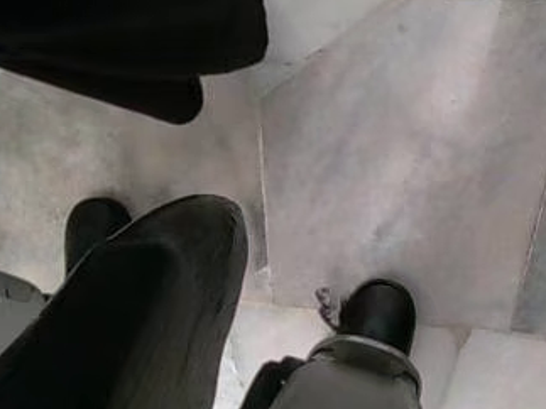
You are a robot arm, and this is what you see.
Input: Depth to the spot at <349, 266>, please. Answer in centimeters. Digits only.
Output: 64.6
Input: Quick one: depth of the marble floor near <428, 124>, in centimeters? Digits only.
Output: 62.4
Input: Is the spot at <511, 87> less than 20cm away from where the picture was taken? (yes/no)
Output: no
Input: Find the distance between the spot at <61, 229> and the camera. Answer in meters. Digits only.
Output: 0.690
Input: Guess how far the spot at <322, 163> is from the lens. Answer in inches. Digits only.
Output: 25.4
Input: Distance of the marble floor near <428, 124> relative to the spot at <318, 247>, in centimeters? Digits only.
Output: 15.6
